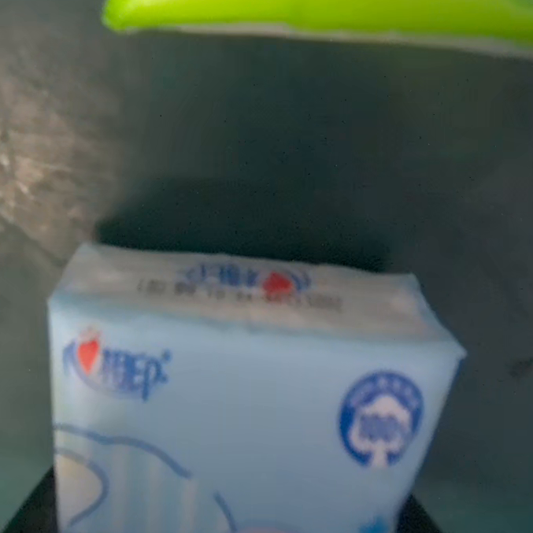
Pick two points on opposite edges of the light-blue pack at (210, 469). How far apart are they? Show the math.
Physical span ≈ 4.7 cm
Edges: (56, 469), (417, 469)
Span in the image = 417 - 56 = 361 px
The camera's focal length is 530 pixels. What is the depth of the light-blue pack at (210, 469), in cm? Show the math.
Distance = focal length · physical span / span in the image = 530 · 4.7 / 361 = 6.9 cm
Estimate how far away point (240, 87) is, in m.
0.080
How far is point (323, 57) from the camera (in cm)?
7.9
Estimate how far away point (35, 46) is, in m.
0.079
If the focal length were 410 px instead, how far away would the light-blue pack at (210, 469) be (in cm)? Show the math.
Distance = focal length · physical span / span in the image = 410 · 4.7 / 361 = 5.3 cm
